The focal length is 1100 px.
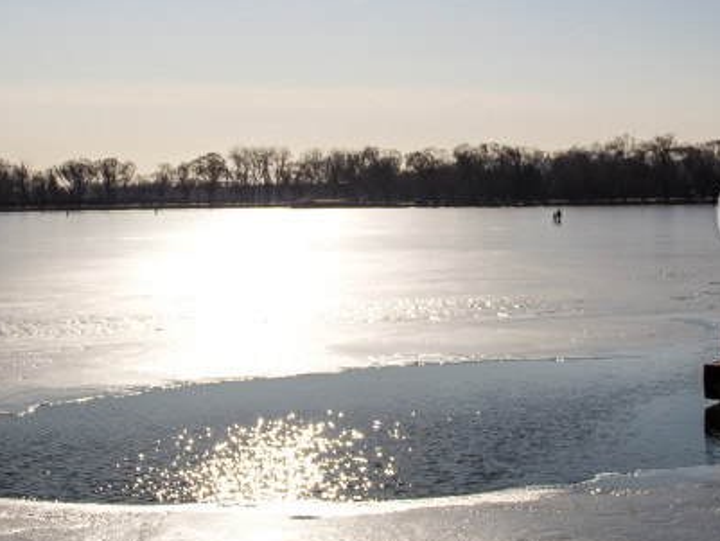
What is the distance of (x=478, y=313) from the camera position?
33167 mm

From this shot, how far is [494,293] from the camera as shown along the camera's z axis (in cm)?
3924

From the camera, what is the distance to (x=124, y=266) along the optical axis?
196ft

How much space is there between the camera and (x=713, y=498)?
41.3 feet

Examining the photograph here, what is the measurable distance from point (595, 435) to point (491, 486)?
3439 millimetres

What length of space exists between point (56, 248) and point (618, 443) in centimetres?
6922

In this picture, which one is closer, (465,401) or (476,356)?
(465,401)

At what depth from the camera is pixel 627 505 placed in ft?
40.3

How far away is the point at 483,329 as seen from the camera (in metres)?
29.3

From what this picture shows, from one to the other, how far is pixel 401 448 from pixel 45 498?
5.04m

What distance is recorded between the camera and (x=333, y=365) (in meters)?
23.9

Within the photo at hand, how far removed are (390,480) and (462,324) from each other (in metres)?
16.8

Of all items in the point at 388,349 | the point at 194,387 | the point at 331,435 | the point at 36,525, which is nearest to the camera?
the point at 36,525

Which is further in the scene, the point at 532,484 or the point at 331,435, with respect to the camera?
the point at 331,435

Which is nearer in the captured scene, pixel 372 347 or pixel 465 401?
pixel 465 401

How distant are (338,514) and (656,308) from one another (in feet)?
76.6

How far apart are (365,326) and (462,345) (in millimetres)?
5083

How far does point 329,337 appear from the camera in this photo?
28.8 meters

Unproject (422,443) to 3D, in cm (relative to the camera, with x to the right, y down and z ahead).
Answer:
(93, 252, 1623)

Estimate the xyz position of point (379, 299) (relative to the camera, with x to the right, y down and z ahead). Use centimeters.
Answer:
(71, 100, 3860)

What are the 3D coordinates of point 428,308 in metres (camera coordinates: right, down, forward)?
(2.19, 1.20, 35.09)

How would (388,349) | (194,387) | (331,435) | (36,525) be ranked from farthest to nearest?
(388,349) > (194,387) > (331,435) > (36,525)

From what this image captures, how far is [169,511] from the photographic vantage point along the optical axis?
499 inches
